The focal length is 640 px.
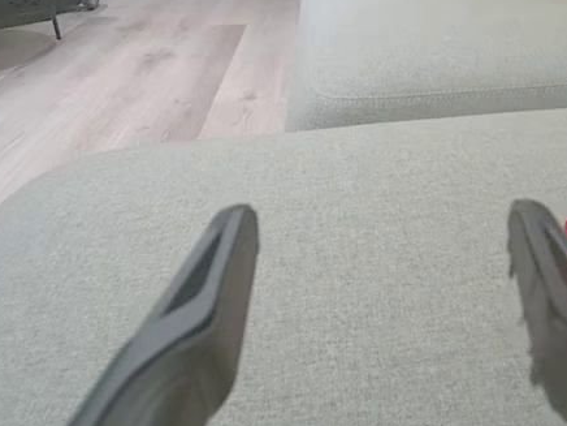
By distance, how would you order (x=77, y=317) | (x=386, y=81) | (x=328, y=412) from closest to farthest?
(x=328, y=412) < (x=77, y=317) < (x=386, y=81)

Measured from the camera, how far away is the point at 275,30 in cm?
239.4

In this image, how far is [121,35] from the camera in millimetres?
2480

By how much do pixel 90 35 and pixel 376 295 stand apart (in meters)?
2.418

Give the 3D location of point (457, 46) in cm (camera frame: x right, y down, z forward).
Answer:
(22.5, -21.7, 79.3)

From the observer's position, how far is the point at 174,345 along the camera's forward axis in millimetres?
80

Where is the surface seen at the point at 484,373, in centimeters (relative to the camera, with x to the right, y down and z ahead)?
(9.2, 7.4, 28.7)

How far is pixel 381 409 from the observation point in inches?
11.09

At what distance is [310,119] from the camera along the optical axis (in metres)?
0.776

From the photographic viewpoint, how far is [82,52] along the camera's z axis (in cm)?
230.7

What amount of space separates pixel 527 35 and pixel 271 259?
598 mm

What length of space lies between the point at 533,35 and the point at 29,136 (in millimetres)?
1270

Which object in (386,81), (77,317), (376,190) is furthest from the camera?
(386,81)

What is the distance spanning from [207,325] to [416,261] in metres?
0.289

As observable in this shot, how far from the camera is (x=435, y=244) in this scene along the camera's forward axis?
0.370 metres

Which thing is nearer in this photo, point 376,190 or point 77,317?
point 77,317

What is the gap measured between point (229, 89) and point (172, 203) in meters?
1.390

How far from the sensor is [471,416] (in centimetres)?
27.1

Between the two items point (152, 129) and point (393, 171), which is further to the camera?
point (152, 129)

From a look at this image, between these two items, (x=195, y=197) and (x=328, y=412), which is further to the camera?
(x=195, y=197)

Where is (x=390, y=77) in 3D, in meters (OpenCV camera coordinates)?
(0.131, -0.166, 0.759)

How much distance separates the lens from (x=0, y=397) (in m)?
0.326

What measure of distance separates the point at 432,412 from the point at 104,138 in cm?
141.8
